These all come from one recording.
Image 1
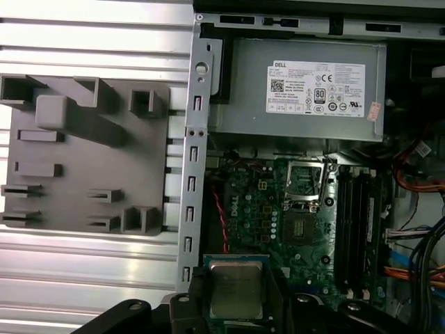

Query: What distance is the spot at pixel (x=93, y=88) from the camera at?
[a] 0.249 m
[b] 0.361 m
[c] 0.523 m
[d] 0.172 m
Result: [b] 0.361 m
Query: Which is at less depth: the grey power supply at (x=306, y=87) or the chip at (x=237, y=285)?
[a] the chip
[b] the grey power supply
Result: [a] the chip
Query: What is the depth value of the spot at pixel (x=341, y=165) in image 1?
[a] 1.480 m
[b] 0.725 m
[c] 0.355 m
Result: [c] 0.355 m
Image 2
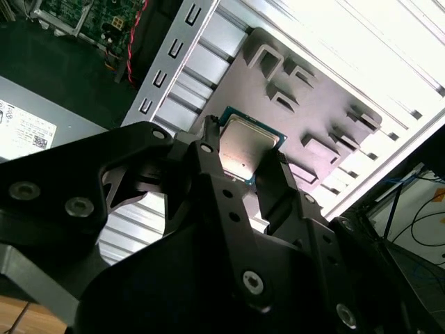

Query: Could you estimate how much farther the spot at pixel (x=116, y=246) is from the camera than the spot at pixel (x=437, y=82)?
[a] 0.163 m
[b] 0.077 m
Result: [a] 0.163 m
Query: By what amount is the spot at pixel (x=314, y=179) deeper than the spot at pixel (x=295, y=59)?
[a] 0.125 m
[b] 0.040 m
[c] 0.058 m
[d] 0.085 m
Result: [d] 0.085 m
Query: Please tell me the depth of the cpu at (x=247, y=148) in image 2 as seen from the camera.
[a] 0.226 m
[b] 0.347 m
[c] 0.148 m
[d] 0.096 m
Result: [c] 0.148 m
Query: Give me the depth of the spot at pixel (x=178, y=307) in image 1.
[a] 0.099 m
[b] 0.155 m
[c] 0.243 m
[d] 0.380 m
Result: [a] 0.099 m
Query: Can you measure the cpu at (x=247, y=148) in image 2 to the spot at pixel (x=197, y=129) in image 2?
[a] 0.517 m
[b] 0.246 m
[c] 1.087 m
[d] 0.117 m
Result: [b] 0.246 m
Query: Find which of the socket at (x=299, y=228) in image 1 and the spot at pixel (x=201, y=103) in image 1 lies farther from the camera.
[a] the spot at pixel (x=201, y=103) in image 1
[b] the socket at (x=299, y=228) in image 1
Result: [b] the socket at (x=299, y=228) in image 1
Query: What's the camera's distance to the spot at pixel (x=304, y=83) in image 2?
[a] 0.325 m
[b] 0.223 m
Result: [a] 0.325 m
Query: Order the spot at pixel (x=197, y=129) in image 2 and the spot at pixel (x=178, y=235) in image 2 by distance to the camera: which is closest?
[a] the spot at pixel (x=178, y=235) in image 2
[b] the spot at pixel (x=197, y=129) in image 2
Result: [a] the spot at pixel (x=178, y=235) in image 2
